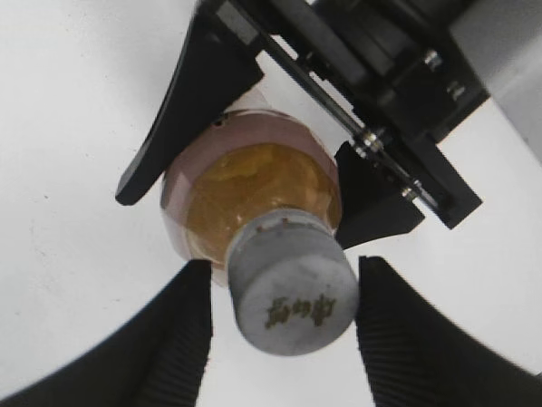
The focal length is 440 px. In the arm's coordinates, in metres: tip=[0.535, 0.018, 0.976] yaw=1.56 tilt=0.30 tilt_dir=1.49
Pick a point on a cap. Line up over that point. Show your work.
Cap: at (287, 295)
Where the gripper would land: (288, 294)
Gap right in the image ≈ -0.006 m
Gap up in the image ≈ 0.013 m
Image right, in the arm's axes = (cos(yaw), sin(yaw)) = (cos(1.56), sin(1.56)) = (0.011, 1.000)
Image up, in the arm's axes = (-sin(yaw), cos(yaw)) = (-1.000, 0.011)
Move = gap right × image right + gap up × image up = -0.006 × (0.011, 1.000) + 0.013 × (-1.000, 0.011) = (-0.013, -0.006) m
Goal = tip + move = (0.535, 0.018) + (-0.013, -0.006) = (0.522, 0.012) m
Distance to move = √((-0.013)² + (-0.006)²) = 0.014 m
Lined up before the move (within 0.02 m)? 0.014 < 0.02, so yes
